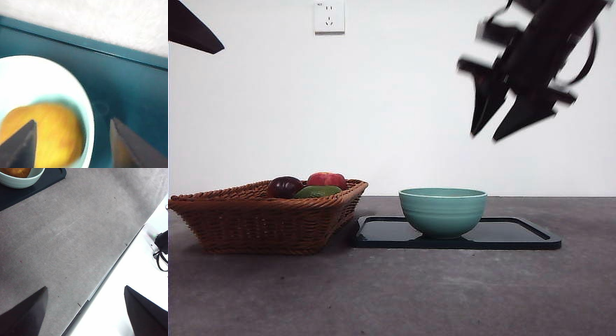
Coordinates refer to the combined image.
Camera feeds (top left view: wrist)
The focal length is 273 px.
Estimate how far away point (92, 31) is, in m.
0.28
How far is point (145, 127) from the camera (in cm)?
23.5
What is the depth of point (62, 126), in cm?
20.7
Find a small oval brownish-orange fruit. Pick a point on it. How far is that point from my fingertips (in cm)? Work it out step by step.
Where the fingertips would meet: at (74, 128), depth ≈ 12.3 cm
Small oval brownish-orange fruit: at (45, 137), depth ≈ 20.4 cm
Ahead = object depth - fingertip depth = 20.4 - 12.3 = 8.1 cm
Right of the fingertips ≈ -2.1 cm
Down from the fingertips ≈ 2.6 cm
Distance = sqrt(ahead^2 + right^2 + down^2) = sqrt(8.1^2 + (-2.1)^2 + 2.6^2) = 8.8 cm
